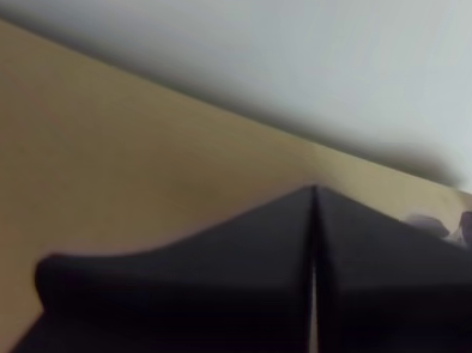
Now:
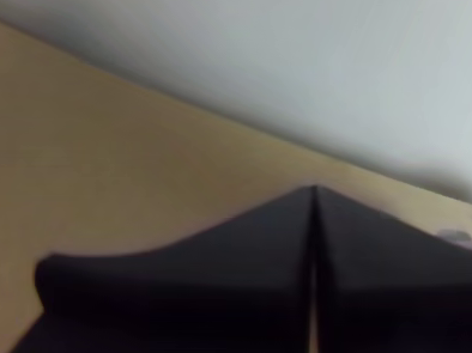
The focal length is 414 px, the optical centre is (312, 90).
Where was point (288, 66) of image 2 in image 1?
[254, 41]
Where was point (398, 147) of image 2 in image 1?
[369, 126]
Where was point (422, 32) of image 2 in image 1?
[396, 9]
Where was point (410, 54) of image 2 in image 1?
[383, 31]
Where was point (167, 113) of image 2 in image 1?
[125, 93]
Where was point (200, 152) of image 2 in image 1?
[158, 135]
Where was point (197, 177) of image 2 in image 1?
[154, 163]
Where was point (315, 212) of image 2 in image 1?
on the gripper
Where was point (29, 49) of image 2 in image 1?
out of view
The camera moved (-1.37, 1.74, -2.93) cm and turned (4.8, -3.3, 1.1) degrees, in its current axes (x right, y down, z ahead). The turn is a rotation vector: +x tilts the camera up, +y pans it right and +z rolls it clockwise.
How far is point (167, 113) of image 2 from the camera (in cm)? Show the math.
Match in image 1: (125, 93)
Lens distortion: too large to triangulate
Depth by eye ~ 50.3 cm
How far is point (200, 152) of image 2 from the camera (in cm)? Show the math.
Match in image 1: (158, 135)
Lens distortion: too large to triangulate
Depth by eye ~ 48.2 cm
